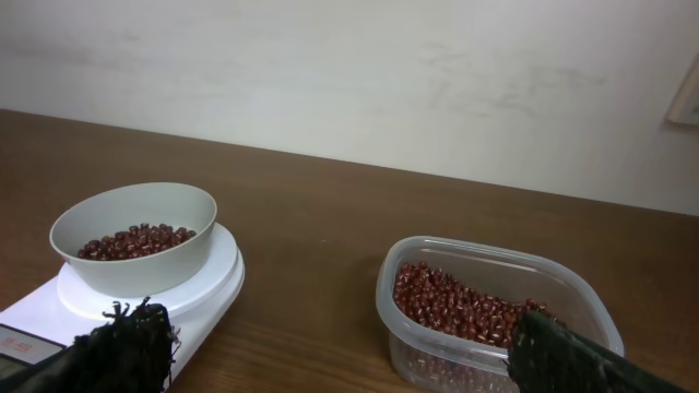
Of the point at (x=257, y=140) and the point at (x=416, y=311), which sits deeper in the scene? the point at (x=257, y=140)
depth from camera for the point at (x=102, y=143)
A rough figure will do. 633 mm
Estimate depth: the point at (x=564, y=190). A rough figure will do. 587 mm
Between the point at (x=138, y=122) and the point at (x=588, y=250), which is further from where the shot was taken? the point at (x=138, y=122)
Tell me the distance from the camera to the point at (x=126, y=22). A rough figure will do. 617 mm
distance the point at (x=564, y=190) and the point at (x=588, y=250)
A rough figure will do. 165 mm
